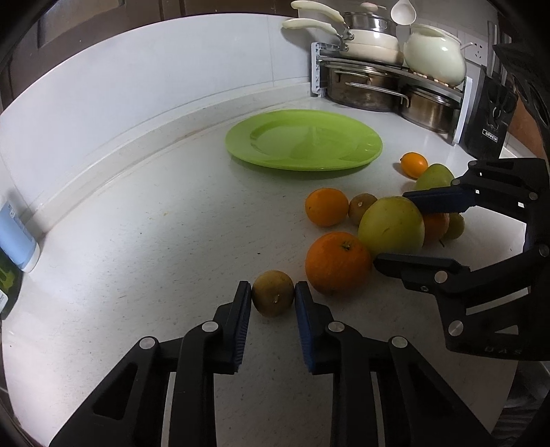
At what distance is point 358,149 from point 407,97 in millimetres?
318

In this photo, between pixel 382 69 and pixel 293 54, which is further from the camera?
pixel 293 54

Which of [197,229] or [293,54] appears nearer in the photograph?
[197,229]

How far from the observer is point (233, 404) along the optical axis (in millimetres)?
89

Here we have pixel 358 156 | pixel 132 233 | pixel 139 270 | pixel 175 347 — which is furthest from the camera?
pixel 358 156

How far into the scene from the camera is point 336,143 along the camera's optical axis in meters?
0.268

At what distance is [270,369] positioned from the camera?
0.104 metres

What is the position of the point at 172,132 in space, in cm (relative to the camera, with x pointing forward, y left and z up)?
(32.6, 18.4, 18.5)

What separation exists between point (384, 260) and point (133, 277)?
19.1 cm

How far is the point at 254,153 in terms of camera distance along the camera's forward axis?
0.798 feet

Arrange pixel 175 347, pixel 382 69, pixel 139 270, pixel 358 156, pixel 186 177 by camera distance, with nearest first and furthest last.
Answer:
pixel 175 347 → pixel 139 270 → pixel 358 156 → pixel 186 177 → pixel 382 69

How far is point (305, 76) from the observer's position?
0.470m

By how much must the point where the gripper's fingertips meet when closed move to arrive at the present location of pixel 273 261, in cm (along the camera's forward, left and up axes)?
(2.5, -0.1, 1.4)

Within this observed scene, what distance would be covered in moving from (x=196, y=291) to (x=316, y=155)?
20.7 centimetres

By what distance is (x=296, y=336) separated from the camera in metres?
0.117

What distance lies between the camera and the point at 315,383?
96 mm

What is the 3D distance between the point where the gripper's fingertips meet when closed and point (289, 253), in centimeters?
3.7

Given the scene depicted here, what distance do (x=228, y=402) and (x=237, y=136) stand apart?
11.84 inches

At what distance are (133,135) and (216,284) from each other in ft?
1.053

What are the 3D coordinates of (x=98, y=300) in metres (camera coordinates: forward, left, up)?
(0.135, 0.156, -0.060)

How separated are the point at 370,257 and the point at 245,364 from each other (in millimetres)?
100

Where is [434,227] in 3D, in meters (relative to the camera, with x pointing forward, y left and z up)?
(0.131, -0.128, 0.004)

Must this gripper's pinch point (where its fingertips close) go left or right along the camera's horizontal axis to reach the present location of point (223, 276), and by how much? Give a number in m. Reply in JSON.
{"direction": "left", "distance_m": 0.036}

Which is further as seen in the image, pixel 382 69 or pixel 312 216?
pixel 382 69

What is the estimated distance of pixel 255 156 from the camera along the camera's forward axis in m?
0.232

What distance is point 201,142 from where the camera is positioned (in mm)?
324

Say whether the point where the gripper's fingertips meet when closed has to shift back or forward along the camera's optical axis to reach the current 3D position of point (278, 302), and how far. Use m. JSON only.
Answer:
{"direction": "back", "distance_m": 0.018}
